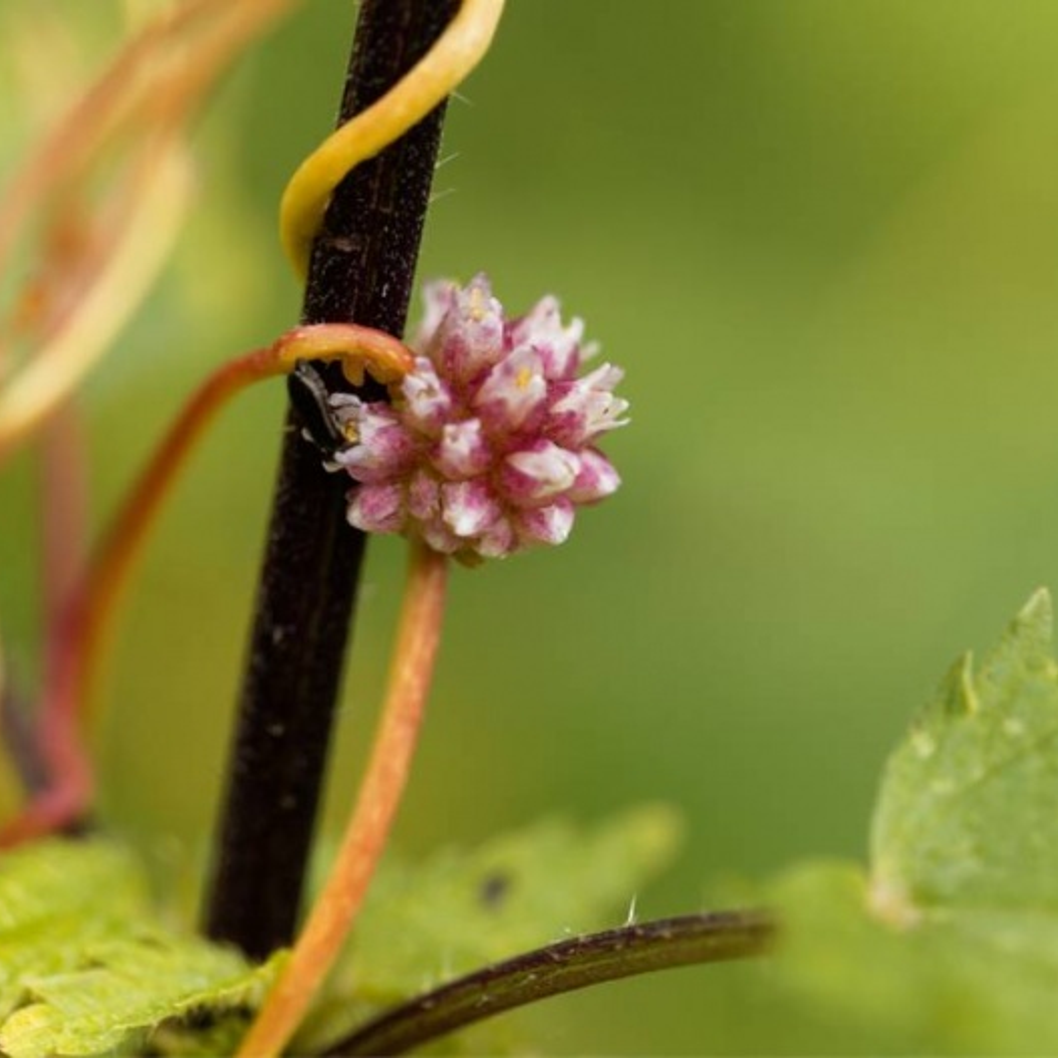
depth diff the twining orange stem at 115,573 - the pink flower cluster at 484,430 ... 2.9 cm
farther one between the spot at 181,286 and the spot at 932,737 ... the spot at 181,286
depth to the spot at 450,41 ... 10.8 cm
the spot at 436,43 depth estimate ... 10.9 cm
